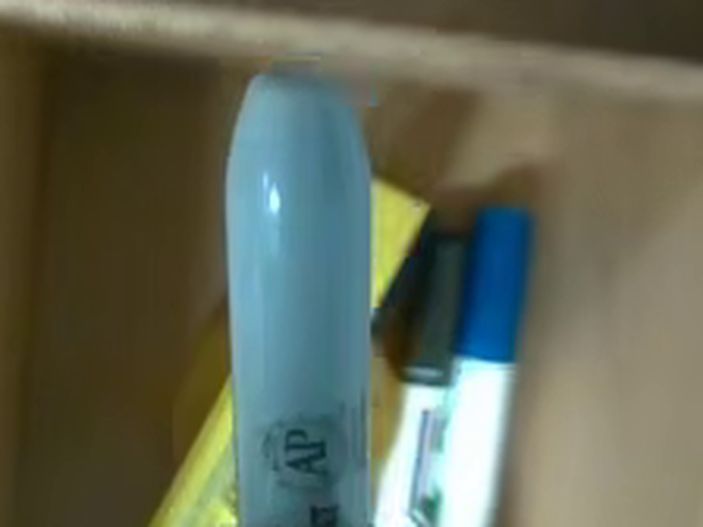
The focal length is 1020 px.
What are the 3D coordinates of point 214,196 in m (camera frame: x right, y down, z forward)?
(-0.035, -0.017, 0.255)

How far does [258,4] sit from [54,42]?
0.166ft

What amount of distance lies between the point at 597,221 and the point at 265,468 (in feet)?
0.665

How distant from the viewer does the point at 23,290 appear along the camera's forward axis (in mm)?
241

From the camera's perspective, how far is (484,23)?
0.259 meters

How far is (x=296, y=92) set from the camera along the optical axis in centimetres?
7.9

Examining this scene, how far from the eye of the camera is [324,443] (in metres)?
0.082

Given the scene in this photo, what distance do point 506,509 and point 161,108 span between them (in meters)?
0.140

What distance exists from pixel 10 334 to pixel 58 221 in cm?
3.5

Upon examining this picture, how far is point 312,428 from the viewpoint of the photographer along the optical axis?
0.269 ft

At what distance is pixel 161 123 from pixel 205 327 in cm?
5.3

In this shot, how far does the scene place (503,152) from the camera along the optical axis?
0.863 ft

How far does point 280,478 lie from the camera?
0.083 metres

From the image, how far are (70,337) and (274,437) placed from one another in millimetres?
185

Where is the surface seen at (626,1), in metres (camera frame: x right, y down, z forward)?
(0.071, -0.068, 0.263)

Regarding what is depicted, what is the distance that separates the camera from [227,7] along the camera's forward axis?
0.249 m

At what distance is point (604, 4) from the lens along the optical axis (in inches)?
10.32

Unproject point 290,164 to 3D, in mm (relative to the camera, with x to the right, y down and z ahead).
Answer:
(-5, -8, 78)
